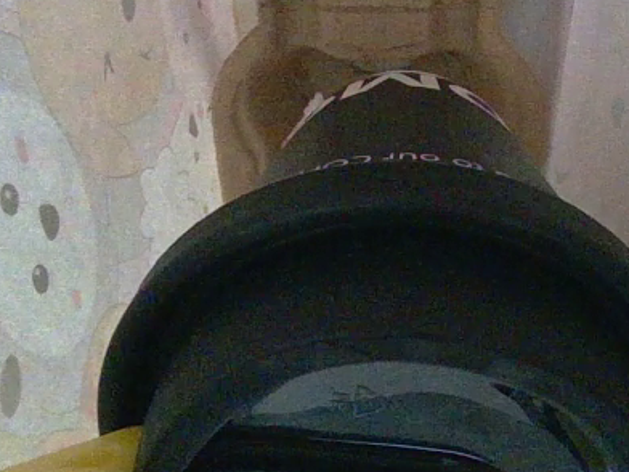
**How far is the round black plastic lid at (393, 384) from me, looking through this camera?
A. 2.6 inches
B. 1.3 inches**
A

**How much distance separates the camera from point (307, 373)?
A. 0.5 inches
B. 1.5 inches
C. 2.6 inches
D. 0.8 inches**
C

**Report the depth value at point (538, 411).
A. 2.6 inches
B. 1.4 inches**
A

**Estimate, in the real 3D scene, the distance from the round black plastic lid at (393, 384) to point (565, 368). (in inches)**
0.7 inches

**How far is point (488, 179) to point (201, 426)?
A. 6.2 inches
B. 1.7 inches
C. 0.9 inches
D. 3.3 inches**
B

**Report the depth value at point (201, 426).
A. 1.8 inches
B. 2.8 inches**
B

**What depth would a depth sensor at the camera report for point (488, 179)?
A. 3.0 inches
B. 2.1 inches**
A

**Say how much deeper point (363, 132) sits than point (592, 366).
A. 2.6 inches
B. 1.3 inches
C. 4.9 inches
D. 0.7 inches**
B

